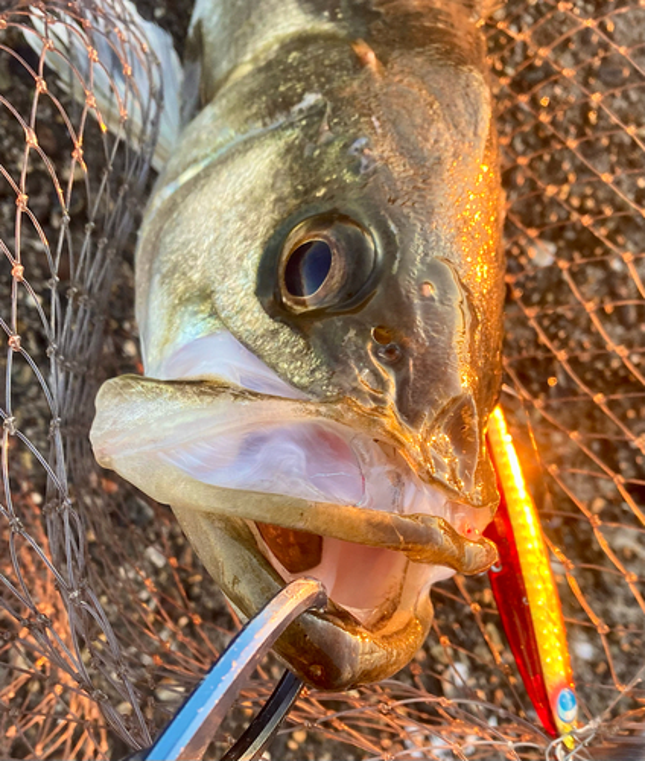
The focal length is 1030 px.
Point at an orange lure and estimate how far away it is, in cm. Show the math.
Pixel: (528, 589)
Edge pixels: (495, 410), (556, 735)
Apparent size = √((556 − 495)² + (735 − 410)²) = 331 px
Real size ≈ 8.2 cm
Distance = focal length × real size / apparent size = 1030 × 8.2 / 331 = 25.5 cm
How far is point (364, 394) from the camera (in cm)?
17.7
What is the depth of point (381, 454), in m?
0.174
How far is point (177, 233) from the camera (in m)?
0.213
